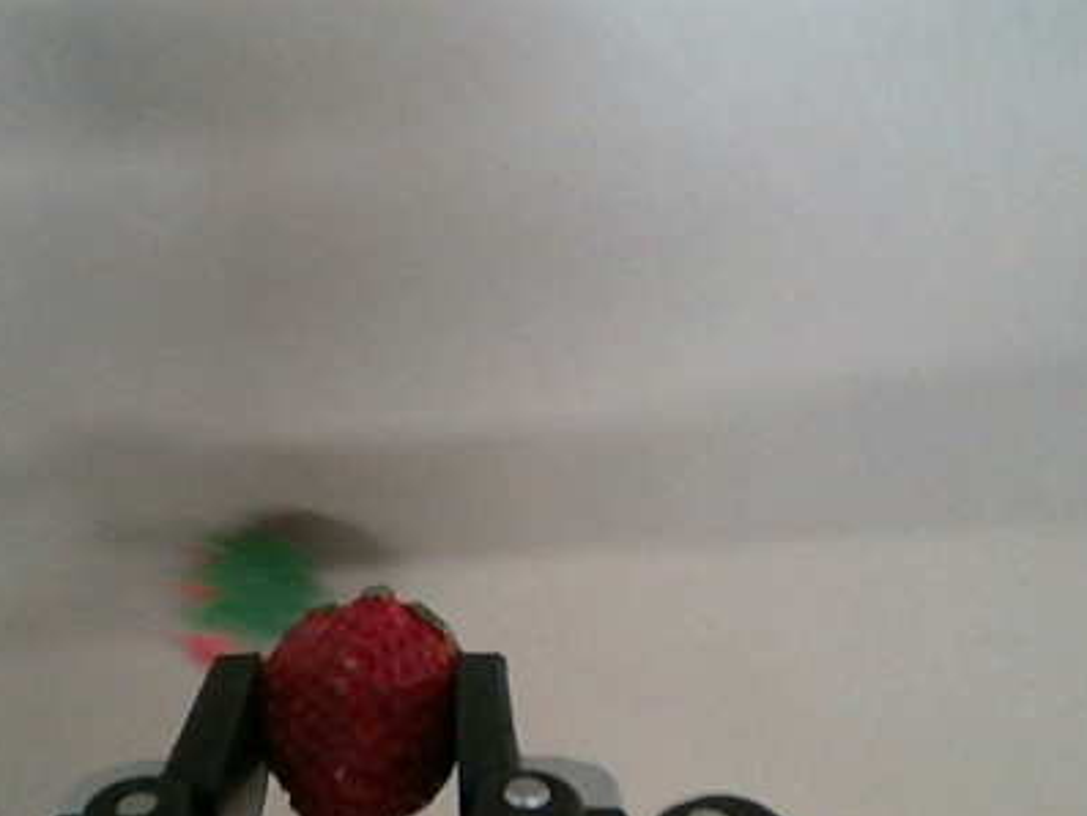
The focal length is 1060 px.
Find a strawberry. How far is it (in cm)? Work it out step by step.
Position in the image: (362, 677)
Endpoints: (264, 722), (453, 722)
Apparent span = 453 - 264 = 189 px
Real span: about 2.6 cm
Depth = focal length * real span / apparent span = 1060 * 2.6 / 189 = 14.6 cm
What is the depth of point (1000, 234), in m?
0.21
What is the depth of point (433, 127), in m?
0.20
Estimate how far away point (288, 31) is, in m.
0.20
